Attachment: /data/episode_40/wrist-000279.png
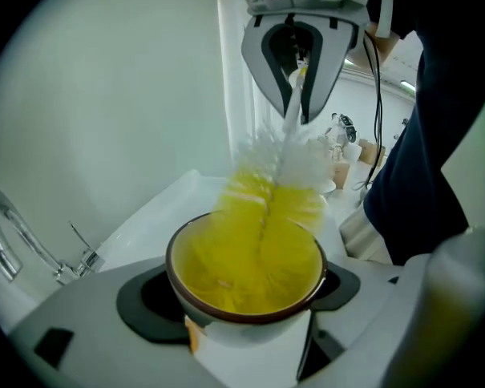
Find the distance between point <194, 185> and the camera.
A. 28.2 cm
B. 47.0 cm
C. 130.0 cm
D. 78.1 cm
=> B
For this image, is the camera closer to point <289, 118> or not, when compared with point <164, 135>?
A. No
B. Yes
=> B
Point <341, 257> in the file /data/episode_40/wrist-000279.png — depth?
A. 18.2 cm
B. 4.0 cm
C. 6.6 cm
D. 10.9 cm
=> A
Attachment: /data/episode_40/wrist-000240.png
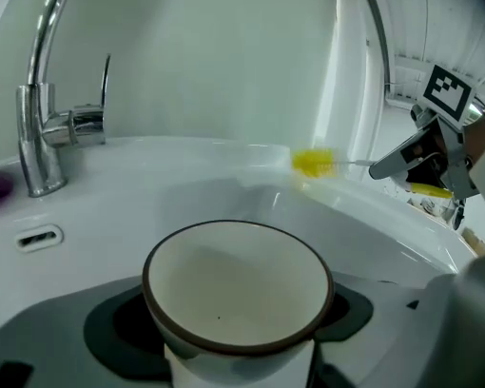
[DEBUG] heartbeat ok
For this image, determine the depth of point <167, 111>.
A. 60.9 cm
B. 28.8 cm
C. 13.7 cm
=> B
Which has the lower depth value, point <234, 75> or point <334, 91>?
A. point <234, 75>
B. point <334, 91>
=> A
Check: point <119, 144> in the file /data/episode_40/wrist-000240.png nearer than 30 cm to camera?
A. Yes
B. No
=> A
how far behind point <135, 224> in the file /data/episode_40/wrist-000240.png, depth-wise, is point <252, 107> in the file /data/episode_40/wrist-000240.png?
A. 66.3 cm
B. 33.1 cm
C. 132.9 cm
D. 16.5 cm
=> B
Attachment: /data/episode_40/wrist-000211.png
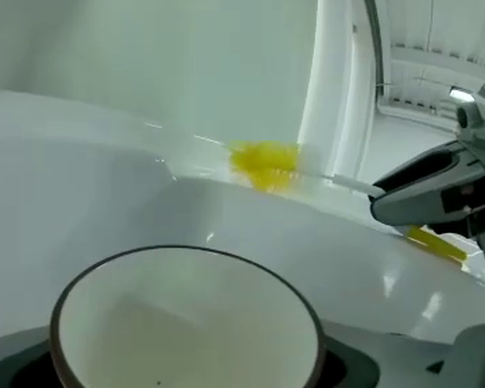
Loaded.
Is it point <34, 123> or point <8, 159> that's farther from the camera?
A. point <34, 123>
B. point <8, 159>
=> A
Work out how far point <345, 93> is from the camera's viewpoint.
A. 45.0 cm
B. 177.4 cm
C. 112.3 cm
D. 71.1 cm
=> C
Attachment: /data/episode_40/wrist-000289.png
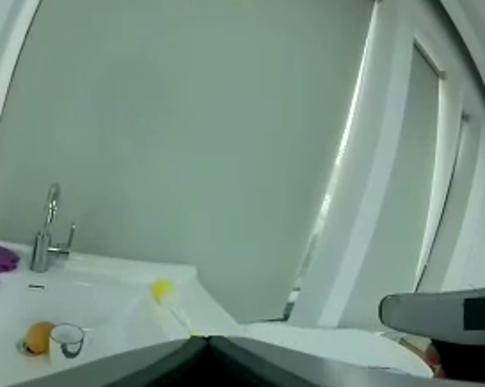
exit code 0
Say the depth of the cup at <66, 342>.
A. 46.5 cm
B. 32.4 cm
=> A
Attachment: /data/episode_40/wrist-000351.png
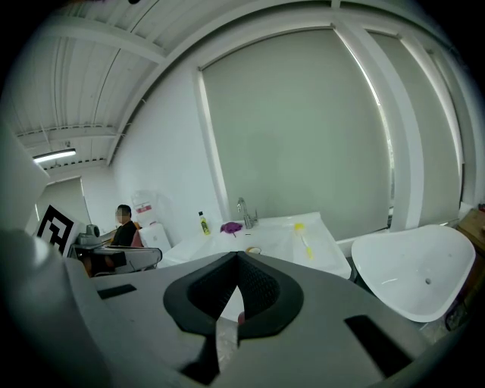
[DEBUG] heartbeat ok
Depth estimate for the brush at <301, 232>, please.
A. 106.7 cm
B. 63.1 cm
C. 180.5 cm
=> B
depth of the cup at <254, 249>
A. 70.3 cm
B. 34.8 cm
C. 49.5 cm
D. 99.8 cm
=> A
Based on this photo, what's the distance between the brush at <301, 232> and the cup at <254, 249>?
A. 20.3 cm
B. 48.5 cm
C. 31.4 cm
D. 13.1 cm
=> C
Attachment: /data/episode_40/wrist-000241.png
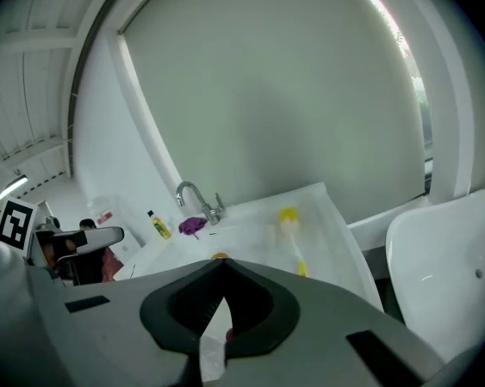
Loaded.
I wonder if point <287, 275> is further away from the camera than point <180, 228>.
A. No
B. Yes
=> A
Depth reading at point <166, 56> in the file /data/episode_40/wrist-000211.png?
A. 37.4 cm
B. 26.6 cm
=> A
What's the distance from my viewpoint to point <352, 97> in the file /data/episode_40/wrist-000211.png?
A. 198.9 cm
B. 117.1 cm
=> B
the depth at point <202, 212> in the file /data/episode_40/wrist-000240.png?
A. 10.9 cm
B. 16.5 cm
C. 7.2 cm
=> B
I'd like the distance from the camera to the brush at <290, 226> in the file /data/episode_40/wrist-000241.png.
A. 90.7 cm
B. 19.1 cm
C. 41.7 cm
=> C
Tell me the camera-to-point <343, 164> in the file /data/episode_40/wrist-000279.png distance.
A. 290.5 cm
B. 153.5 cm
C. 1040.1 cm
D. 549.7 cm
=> B
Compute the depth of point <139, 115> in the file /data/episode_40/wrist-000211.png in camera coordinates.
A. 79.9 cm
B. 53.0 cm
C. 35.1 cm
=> C
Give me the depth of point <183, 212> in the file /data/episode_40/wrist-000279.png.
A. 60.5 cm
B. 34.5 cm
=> B
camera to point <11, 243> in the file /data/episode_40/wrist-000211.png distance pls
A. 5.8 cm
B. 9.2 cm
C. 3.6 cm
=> A
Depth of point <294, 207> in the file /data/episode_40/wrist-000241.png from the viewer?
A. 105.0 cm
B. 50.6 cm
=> B
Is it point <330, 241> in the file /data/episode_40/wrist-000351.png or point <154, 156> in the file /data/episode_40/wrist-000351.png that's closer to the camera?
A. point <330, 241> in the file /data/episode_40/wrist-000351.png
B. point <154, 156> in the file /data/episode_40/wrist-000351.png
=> A
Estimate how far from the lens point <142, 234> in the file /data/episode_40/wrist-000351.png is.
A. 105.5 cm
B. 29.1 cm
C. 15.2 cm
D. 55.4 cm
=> A
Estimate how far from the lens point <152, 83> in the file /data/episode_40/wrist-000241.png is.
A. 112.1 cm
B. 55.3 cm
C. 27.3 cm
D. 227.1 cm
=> B
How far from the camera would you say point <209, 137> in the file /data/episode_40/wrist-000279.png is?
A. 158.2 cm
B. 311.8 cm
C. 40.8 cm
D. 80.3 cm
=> D
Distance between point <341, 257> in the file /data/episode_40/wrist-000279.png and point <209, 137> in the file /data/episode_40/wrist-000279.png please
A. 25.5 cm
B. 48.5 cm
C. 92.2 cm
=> C
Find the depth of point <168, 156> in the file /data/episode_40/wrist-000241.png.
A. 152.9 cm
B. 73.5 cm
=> B
